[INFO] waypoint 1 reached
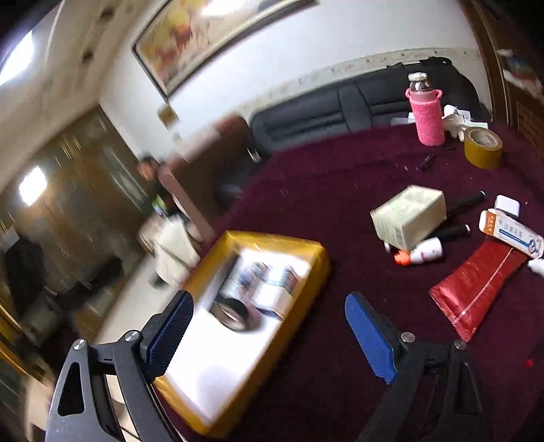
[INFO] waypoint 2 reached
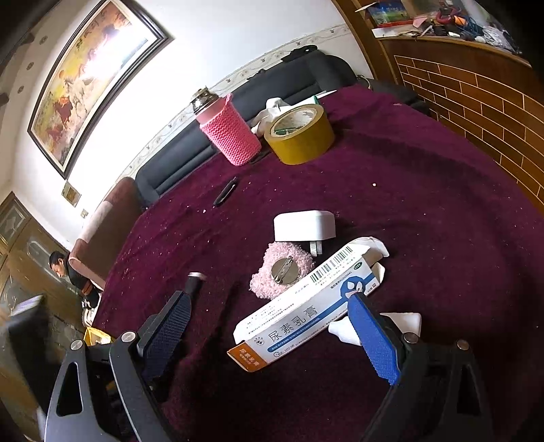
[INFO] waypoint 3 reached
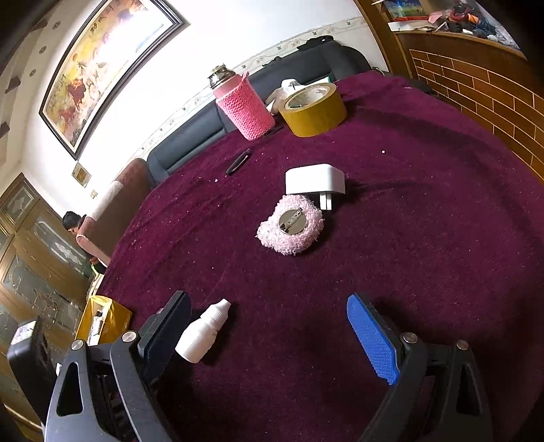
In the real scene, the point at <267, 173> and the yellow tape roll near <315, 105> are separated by 12 cm, point to point.
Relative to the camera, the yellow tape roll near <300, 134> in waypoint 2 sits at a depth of 26 cm.
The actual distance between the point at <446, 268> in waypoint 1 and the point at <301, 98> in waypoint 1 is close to 154 cm.
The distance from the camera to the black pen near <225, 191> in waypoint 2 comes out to 36 cm.
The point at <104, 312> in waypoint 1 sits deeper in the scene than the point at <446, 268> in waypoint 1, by 191 cm.
